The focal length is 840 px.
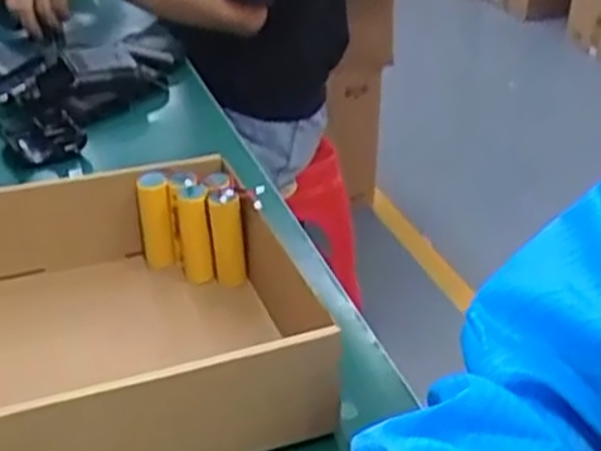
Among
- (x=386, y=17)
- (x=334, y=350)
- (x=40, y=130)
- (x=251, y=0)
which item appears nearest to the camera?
(x=334, y=350)

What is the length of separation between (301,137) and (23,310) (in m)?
0.740

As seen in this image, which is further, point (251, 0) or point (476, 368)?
point (251, 0)

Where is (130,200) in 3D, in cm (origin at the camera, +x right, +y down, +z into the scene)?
(-12.5, -1.8, 61.2)

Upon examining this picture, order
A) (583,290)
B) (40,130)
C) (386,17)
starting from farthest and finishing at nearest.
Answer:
(386,17)
(40,130)
(583,290)

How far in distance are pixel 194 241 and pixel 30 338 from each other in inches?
6.12

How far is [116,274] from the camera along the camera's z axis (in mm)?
643

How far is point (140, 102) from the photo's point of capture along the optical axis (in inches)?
35.50

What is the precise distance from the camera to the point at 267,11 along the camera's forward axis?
1.161 meters

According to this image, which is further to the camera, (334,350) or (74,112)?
(74,112)

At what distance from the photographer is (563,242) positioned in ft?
1.340

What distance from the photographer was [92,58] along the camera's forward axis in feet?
3.075

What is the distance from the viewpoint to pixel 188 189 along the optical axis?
587mm

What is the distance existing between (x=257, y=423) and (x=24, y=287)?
0.257 meters

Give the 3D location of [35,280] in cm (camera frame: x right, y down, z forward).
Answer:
(-19.7, 4.1, 61.8)

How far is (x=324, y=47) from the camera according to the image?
1.268 metres

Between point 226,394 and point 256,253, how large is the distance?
189mm

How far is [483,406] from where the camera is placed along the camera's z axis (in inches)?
14.70

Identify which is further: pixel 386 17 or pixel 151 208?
pixel 386 17

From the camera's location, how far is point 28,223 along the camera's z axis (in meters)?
0.590

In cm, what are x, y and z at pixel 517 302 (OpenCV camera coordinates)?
(10.4, 3.7, 40.3)

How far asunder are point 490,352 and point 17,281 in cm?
37.0

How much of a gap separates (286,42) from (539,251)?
837 millimetres
